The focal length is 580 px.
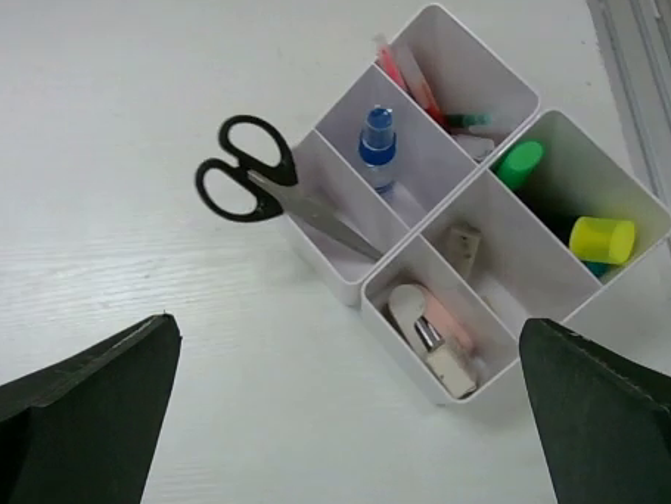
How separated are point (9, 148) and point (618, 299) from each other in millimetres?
486

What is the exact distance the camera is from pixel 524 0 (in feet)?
1.653

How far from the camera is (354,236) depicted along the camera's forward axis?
40.7cm

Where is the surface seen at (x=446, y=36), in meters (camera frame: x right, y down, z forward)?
(0.068, -0.133, 0.353)

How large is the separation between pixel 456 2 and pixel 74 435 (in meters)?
0.499

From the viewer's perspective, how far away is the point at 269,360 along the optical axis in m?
0.414

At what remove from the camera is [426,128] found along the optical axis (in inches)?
13.89

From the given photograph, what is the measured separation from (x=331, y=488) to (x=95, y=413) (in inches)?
12.36

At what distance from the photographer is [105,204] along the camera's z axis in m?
0.449

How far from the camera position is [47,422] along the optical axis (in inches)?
3.54

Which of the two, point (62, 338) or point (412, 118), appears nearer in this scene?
point (412, 118)

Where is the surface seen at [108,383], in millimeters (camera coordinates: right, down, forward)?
(-43, 25, 111)

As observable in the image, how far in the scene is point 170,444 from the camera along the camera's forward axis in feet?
1.305

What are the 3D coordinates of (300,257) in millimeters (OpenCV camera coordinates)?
(-26, 4, 436)

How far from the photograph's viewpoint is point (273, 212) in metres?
0.364

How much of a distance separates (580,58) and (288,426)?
383mm

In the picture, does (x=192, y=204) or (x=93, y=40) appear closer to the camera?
(x=192, y=204)

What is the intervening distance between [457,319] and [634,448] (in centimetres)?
30.3

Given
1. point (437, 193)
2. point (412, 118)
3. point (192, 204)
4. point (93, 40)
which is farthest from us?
point (93, 40)

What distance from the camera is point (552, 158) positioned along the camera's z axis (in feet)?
1.136

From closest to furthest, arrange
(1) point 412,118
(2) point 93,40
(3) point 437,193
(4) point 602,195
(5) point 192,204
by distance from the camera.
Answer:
1. (4) point 602,195
2. (1) point 412,118
3. (3) point 437,193
4. (5) point 192,204
5. (2) point 93,40

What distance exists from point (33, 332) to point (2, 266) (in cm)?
5.8

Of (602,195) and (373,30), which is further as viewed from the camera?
(373,30)
